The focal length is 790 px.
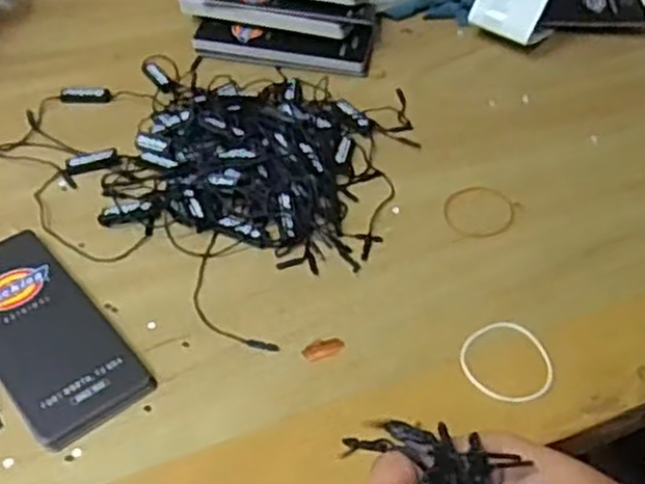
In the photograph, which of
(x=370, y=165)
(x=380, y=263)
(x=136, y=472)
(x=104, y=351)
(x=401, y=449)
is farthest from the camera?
(x=370, y=165)

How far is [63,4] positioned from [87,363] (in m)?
0.303

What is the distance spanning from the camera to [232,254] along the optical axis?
1.263 feet

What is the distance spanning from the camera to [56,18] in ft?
1.725

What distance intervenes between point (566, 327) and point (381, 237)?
0.098m

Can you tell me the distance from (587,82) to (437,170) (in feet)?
0.444

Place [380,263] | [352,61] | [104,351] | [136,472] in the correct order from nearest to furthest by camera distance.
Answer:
[136,472] → [104,351] → [380,263] → [352,61]

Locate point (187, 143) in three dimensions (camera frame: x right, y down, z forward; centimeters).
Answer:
(-7.2, -5.2, 42.2)

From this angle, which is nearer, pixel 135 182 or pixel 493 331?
pixel 493 331

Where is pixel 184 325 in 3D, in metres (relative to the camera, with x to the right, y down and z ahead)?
(-0.062, 0.037, 0.355)

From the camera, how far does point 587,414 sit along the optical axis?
335mm

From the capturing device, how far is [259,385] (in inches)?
13.24

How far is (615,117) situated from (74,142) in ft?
1.028

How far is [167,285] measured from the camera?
371 millimetres

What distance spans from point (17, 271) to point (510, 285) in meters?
0.232

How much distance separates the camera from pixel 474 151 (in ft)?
1.465

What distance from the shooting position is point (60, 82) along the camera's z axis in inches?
18.76

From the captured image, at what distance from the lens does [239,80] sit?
0.485 m

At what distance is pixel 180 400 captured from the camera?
0.329 metres

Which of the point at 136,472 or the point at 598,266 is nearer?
the point at 136,472

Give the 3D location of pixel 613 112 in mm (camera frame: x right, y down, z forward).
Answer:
(174, -77, 478)

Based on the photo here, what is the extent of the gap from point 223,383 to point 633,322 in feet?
0.621
